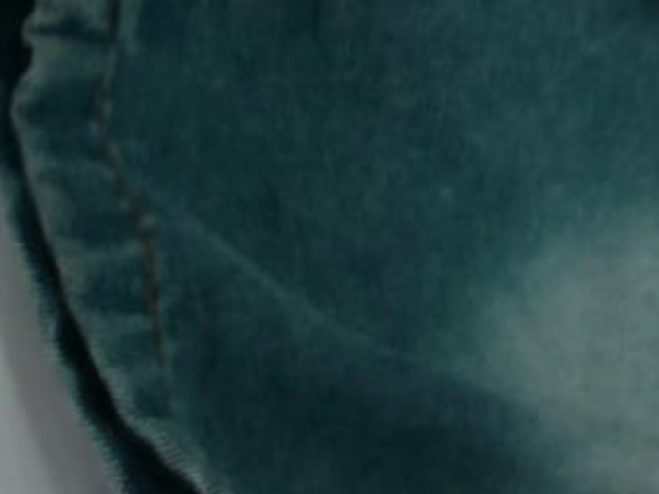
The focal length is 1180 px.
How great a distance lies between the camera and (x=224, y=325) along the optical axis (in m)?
0.192

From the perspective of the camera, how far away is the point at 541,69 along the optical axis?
0.249 meters

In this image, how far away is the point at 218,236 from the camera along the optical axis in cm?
19.6

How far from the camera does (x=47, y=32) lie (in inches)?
6.76

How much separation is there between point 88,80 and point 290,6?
0.042 metres

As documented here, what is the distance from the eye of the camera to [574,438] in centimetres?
24.1

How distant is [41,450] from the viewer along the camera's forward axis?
0.173 meters

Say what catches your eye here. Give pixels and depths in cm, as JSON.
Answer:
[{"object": "shorts", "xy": [94, 251], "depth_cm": 18.2}]

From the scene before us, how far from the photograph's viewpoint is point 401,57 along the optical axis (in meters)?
0.222

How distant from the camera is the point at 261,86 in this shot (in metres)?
0.204

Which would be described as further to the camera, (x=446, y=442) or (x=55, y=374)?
(x=446, y=442)

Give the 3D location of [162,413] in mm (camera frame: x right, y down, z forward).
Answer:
(-26, 26, 181)

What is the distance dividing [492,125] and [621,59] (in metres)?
0.045

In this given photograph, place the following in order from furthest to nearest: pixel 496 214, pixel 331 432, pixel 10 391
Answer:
pixel 496 214, pixel 331 432, pixel 10 391

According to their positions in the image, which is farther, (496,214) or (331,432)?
(496,214)

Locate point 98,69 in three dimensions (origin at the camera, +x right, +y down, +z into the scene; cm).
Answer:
(-3.6, -2.8, 18.0)

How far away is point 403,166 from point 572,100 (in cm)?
5.1
